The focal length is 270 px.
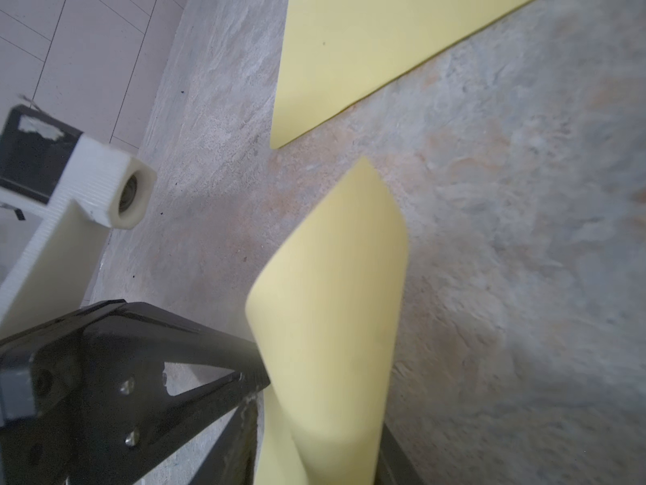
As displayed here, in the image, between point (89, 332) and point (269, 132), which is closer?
point (89, 332)

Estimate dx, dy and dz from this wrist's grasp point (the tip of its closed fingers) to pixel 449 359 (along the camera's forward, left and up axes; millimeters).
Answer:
(1, -49, 19)

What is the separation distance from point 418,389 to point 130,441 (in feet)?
0.390

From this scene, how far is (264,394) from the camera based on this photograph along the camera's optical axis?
5.61 inches

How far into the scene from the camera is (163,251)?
0.304 m

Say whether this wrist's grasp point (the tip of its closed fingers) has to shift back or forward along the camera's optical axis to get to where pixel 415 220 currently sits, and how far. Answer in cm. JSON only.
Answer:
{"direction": "forward", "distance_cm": 2.3}

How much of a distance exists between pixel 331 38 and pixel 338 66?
0.047 feet

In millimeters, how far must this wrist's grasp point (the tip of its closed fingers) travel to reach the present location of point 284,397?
29

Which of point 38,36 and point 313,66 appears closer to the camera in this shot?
point 313,66

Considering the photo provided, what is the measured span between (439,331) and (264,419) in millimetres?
101

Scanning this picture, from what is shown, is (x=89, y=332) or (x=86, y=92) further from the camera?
(x=86, y=92)

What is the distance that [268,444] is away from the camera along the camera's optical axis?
0.129 meters

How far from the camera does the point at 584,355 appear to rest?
0.075 metres

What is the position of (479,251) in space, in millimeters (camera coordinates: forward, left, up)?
(97, -53, -3)

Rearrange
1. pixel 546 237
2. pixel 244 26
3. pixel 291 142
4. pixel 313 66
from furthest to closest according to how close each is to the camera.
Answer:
pixel 244 26 → pixel 291 142 → pixel 313 66 → pixel 546 237

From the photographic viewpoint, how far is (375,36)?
143mm

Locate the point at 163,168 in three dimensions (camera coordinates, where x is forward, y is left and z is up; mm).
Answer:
(392, 238, 101)

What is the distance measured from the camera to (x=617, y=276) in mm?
75

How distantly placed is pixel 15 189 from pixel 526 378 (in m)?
0.192

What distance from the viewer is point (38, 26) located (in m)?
0.492

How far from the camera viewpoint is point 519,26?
4.35 inches

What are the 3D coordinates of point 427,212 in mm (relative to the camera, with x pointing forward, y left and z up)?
(113, -41, 10)

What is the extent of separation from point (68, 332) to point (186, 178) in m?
0.251

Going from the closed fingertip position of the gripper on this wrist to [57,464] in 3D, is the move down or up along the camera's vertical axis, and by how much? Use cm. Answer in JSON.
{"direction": "down", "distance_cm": 2.0}

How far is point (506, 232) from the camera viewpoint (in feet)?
0.307

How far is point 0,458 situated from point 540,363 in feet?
0.526

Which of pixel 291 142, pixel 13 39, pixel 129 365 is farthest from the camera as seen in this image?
pixel 13 39
